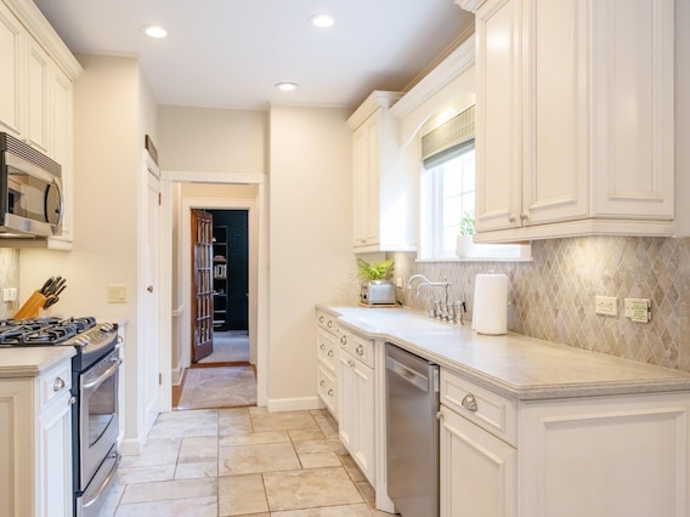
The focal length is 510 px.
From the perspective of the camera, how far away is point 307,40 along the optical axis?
3.24m

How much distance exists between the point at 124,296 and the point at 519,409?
2725 mm

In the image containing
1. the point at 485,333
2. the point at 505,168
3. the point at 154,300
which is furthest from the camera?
the point at 154,300

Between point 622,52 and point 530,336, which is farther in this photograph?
point 530,336

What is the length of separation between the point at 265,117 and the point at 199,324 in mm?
3110

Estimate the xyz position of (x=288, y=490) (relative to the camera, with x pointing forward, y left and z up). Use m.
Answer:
(2.92, 0.32, -1.34)

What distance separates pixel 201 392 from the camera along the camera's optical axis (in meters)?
5.08

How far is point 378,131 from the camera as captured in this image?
395cm

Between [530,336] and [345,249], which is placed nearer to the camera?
[530,336]

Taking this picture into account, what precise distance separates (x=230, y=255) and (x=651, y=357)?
9.15 m

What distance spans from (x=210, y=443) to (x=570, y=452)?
2.79m

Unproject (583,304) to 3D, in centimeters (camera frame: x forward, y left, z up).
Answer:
(212, -99, -19)

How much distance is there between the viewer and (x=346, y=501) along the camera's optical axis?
9.13 ft

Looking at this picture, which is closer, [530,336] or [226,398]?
[530,336]

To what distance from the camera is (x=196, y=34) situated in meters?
3.13

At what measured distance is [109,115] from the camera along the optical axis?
3.35 meters

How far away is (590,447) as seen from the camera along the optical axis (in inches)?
60.8

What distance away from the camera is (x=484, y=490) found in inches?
66.0

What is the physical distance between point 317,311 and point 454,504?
2708 millimetres

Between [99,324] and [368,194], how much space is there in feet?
7.26

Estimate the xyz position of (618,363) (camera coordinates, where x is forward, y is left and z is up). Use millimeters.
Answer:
(1829, -980, -376)

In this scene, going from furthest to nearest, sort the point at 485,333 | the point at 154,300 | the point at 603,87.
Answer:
the point at 154,300 > the point at 485,333 > the point at 603,87

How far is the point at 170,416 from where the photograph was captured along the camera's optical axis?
4287mm
